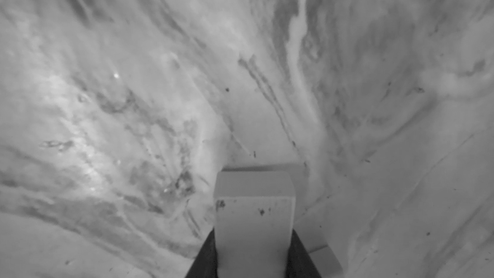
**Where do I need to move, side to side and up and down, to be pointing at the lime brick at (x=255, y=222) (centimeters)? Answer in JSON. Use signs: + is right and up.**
{"right_cm": 0.0, "up_cm": 2.6}

